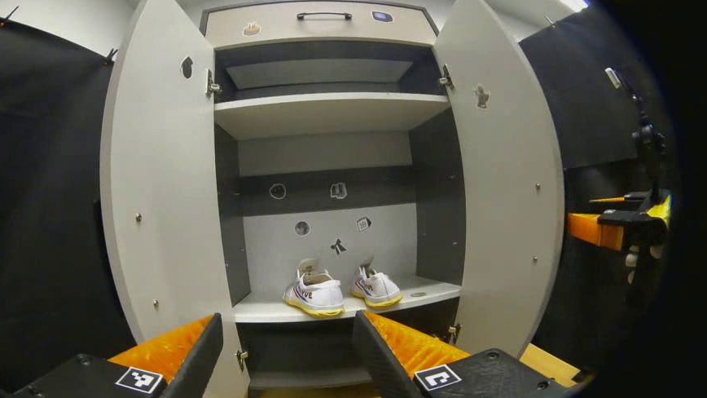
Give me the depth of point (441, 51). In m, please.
0.457 meters.

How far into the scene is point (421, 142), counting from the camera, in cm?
66.3 centimeters.

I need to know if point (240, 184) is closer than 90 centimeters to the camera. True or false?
True.

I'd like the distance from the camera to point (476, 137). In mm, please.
426 millimeters.

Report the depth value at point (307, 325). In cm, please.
65.1 centimeters.

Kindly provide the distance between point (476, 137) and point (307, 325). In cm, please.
66.8 centimeters.

